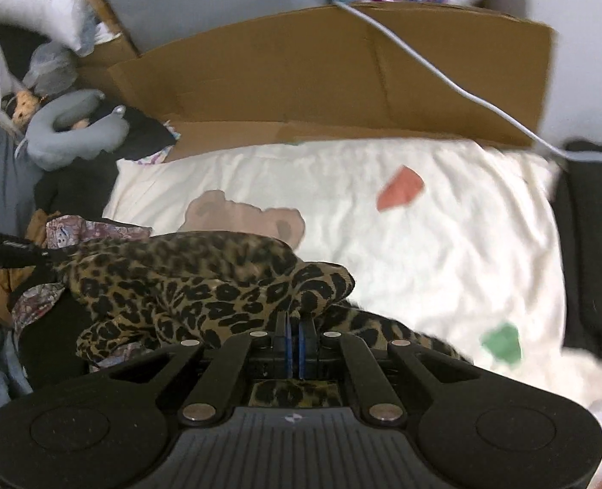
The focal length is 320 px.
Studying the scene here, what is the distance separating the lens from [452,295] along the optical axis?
31.8cm

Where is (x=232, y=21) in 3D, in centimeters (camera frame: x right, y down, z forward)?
(-12.2, -40.4, 46.4)

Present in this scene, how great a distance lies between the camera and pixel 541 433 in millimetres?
41

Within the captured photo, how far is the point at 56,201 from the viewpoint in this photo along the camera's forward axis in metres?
0.55

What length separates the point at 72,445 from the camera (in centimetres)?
3.7

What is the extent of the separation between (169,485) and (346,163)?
1.527ft

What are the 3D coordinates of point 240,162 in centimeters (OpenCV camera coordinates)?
(-10.4, -14.3, 53.5)

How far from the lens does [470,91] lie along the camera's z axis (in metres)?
0.34

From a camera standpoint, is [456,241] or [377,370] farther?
[456,241]

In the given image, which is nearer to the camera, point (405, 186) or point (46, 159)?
point (405, 186)

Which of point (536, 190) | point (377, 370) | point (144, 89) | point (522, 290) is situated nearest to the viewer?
point (377, 370)

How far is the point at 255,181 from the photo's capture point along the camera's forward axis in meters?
0.50

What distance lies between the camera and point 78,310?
0.40 m

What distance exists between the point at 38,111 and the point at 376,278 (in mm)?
892

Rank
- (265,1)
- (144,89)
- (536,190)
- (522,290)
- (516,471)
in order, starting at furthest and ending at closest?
1. (144,89)
2. (265,1)
3. (536,190)
4. (522,290)
5. (516,471)

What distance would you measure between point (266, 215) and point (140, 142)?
1.383 ft

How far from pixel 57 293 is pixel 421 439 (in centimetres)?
52.3

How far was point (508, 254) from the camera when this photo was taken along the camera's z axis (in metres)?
0.31

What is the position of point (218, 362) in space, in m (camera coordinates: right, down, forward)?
(-0.022, 0.032, 0.080)

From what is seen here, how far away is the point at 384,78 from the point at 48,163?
70.1 centimetres

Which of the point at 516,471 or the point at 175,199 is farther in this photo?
the point at 175,199

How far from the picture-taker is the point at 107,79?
0.61m
